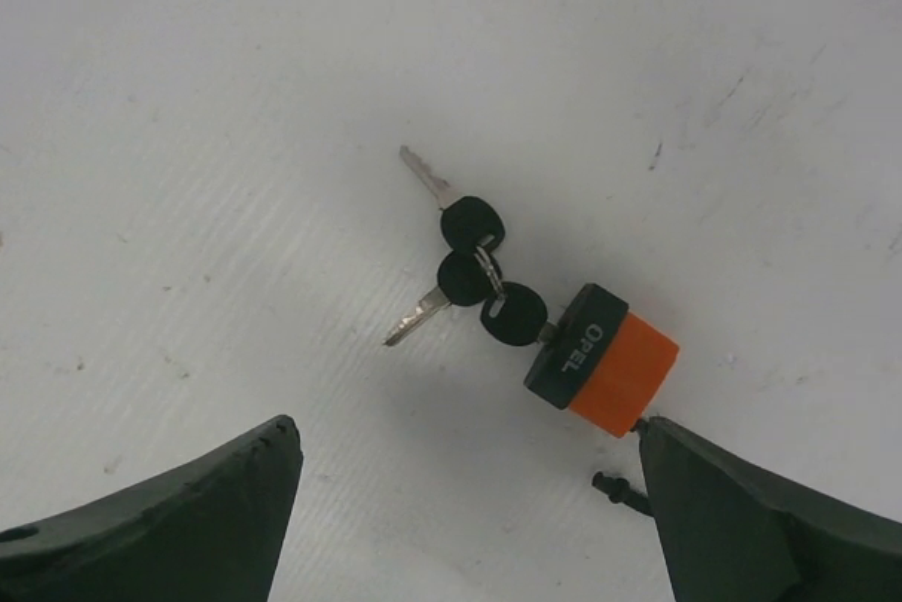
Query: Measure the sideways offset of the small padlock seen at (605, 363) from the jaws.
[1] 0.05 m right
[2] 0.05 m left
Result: 1
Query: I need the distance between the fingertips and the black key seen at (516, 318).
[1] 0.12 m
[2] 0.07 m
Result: 2
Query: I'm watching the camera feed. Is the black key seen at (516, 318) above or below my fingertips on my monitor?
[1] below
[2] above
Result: 2
